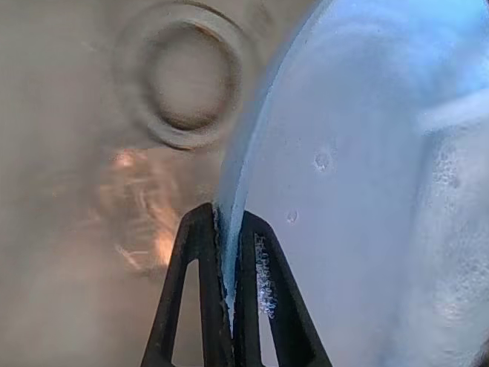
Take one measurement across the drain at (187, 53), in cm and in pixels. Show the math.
Real size ~ 10.8 cm
Opposite edges: (155, 136), (206, 7)
Size in pixels = sqrt((206 - 155)**2 + (136 - 7)**2) = 139 px
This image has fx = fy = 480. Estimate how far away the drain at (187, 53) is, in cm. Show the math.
Distance = focal length * real size / size in pixels = 480 * 10.8 / 139 = 37.3 cm
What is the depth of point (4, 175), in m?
0.345
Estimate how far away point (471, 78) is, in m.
0.191
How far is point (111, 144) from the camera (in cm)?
36.6
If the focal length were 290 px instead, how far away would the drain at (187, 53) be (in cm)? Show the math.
Distance = focal length * real size / size in pixels = 290 * 10.8 / 139 = 22.5 cm
